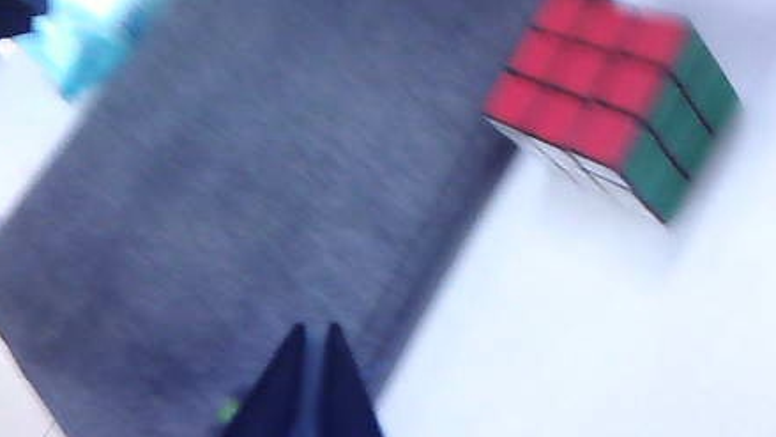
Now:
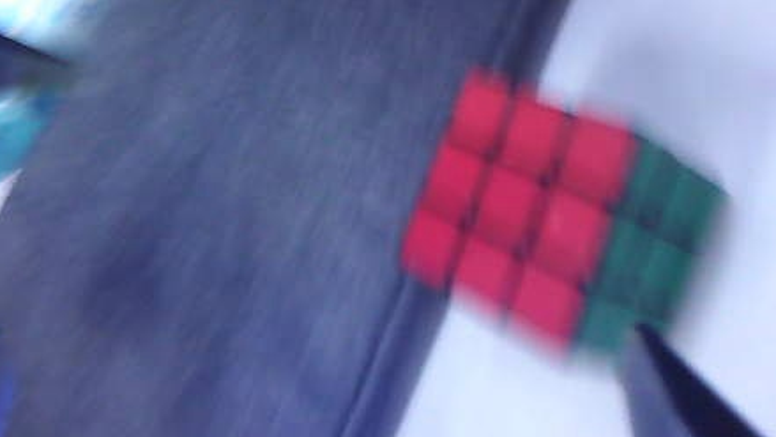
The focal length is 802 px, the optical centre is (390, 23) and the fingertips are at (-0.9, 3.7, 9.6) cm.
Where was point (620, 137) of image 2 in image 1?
[675, 29]
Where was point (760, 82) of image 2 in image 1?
out of view
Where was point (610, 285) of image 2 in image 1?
[657, 129]
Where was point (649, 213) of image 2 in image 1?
[689, 89]
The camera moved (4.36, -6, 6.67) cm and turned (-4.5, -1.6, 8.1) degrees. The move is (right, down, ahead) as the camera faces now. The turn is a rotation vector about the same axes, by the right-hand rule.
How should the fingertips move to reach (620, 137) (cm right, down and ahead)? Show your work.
Same point in image 1: (675, 29)
Lens distortion: small
With the camera's turn undone = (675, 29) rotated by (4.5, 1.6, -8.1) degrees = (695, -77)
Disparity in y = -77 - 137 = -214 px
Pixels from centre = -77 - 23 = -100 px
Depth = (focal length * move down - pixels from centre * move ahead) / disparity = (802 * (-6) - (-100) * 6.67) / (-214) = (-4812 - (-667)) / (-214) = -4145 / (-214) = 19.4 cm
Right of the camera = (x - centre x) * depth / focal length = (620 - 390) * 19.4 / 802 = 5.6 cm
Down from the camera = (y - centre y) * depth / focal length = (137 - 23) * 19.4 / 802 = 2.8 cm
From the fingertips = (right, down, depth) - fingertips = (5.6, 2.8, 19.4) - (-0.9, 3.7, 9.6) = (6.5, -0.9, 9.8) cm
Between the fingers? no
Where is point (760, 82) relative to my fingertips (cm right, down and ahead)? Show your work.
Same point in image 1: out of view, so can't triangulate
Depth ~ 23.4 cm
Right of the camera = (x - centre x) * depth / focal length = (760 - 390) * 23.4 / 802 = 10.8 cm
Down from the camera = (y - centre y) * depth / focal length = (82 - 23) * 23.4 / 802 = 1.7 cm
From the fingertips = (right, down, depth) - fingertips = (10.8, 1.7, 23.4) - (-0.9, 3.7, 9.6) = (11.7, -2.0, 13.8) cm
Between the fingers? no
